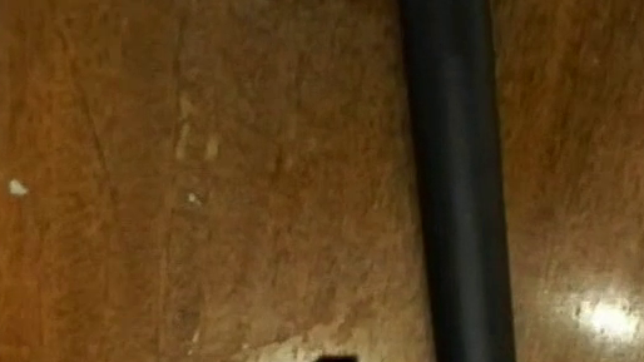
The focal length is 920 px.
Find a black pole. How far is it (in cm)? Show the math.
Pixel: (464, 139)
Edges: (422, 213), (503, 207)
Span in pixels = √((503 - 422)² + (213 - 207)²) = 81 px
Actual span ≈ 2.3 cm
Depth = focal length · actual span / span in pixels = 920 · 2.3 / 81 = 26.1 cm
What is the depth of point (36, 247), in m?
0.273
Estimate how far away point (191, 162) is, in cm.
27.0
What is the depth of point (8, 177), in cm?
26.6
